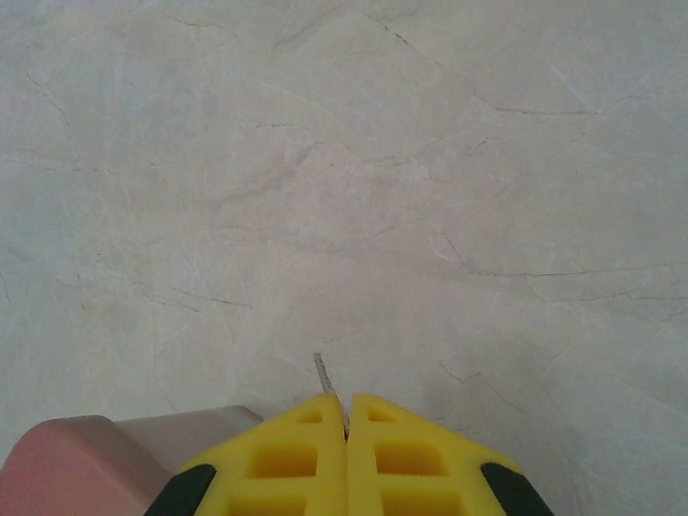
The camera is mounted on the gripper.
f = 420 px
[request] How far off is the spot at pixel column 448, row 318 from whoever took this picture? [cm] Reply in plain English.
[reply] About 15.9 cm from the camera.
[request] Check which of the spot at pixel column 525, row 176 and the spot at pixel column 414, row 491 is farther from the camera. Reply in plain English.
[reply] The spot at pixel column 525, row 176.
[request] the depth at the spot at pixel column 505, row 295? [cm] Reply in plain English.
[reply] It's about 15.4 cm away.
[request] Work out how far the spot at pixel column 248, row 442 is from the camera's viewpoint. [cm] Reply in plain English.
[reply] About 7.1 cm.
